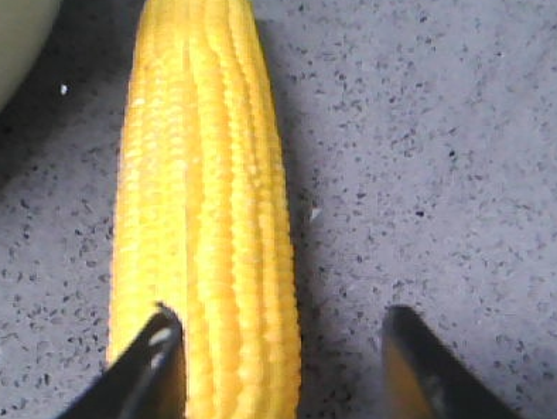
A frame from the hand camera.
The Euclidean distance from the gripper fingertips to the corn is 74 mm.
